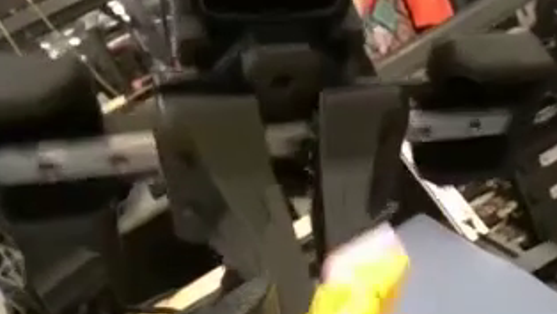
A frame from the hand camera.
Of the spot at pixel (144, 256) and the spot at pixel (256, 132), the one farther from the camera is the spot at pixel (144, 256).
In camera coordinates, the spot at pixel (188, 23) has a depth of 183 mm.
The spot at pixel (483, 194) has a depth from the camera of 649 mm.
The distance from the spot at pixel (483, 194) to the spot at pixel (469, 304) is 262 mm.
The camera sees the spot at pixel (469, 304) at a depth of 416 mm.
